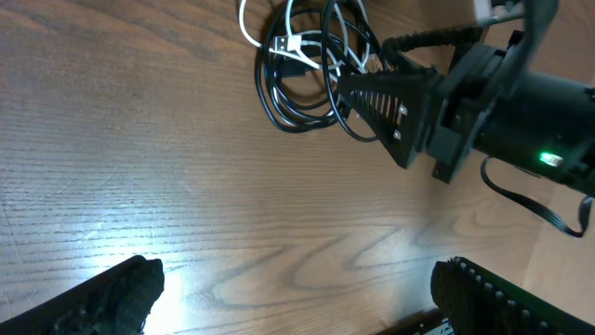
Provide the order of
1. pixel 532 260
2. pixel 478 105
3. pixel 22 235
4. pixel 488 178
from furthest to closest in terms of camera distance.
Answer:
1. pixel 532 260
2. pixel 488 178
3. pixel 22 235
4. pixel 478 105

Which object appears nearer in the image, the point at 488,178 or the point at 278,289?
the point at 278,289

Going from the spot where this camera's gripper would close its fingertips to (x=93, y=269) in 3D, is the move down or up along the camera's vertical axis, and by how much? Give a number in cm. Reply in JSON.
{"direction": "down", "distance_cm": 4.6}

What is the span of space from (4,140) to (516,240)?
928mm

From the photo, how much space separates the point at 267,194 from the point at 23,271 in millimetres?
192

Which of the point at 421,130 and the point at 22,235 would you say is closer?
the point at 421,130

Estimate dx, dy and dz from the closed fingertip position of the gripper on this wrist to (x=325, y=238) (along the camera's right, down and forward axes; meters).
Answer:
(0.033, 0.052, 0.272)

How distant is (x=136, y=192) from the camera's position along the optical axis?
0.776 ft

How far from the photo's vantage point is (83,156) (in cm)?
21.1

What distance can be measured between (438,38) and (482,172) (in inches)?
15.55

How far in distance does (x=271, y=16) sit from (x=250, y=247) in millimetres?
220

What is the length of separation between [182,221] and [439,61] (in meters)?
0.37

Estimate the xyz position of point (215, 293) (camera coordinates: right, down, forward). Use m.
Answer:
(-0.085, 0.126, 0.301)

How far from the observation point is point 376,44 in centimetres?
31.0

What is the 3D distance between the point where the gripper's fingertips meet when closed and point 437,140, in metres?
0.13

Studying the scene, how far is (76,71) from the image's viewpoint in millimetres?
197

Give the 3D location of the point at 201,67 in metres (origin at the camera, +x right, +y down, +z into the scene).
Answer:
(-0.078, -0.080, 0.239)

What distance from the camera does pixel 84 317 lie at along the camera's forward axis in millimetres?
66

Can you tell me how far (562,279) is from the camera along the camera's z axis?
2.558 feet

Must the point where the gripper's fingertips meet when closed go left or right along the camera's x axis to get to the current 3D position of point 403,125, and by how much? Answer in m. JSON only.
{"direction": "right", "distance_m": 0.067}

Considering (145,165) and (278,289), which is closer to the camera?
(145,165)

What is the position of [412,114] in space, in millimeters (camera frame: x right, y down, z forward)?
(68, -32, 182)

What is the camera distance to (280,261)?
338 mm

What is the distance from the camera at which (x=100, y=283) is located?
0.07m

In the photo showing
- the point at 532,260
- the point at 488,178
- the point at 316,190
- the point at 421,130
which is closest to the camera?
the point at 421,130

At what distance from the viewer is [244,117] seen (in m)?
0.27

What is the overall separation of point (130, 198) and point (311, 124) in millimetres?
177
